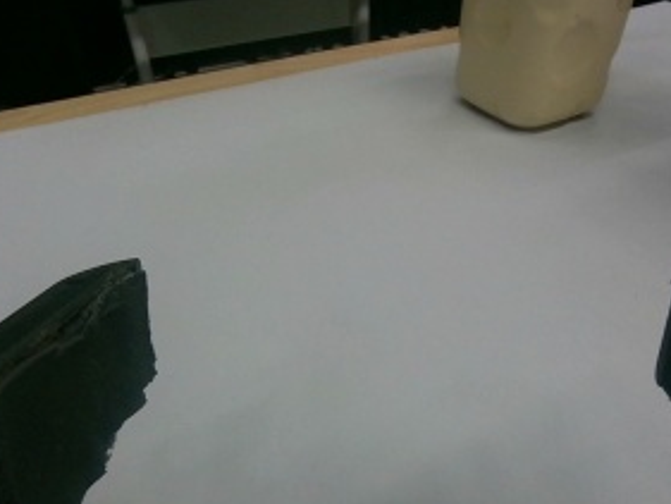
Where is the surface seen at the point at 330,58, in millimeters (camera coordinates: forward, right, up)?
(519, -4, 192)

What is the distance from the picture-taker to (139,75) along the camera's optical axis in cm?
162.1

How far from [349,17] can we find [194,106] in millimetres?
1552

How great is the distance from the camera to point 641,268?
0.756ft

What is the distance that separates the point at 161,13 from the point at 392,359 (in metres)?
1.658

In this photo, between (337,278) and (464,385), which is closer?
(464,385)

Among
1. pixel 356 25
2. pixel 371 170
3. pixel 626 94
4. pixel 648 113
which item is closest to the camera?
pixel 371 170

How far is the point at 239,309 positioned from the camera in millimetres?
217

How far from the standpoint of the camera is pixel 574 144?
1.065 feet

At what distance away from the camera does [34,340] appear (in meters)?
0.066

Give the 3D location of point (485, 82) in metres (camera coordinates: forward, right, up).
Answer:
(0.341, 0.100, 0.112)

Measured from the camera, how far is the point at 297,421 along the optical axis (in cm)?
17.4

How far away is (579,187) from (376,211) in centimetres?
11.6

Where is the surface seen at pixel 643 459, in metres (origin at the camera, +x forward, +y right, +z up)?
(0.159, 0.098, -0.066)

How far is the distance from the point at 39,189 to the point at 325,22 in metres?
1.645

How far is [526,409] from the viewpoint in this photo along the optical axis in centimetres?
17.5

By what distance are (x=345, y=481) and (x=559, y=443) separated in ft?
0.233

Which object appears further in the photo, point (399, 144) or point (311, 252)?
point (399, 144)

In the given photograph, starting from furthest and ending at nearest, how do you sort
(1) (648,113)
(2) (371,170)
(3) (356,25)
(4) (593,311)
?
1. (3) (356,25)
2. (1) (648,113)
3. (2) (371,170)
4. (4) (593,311)

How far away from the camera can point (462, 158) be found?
1.028 ft

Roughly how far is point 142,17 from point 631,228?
1.634 metres

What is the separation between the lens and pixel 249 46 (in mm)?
1729

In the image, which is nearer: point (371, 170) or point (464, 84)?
point (371, 170)
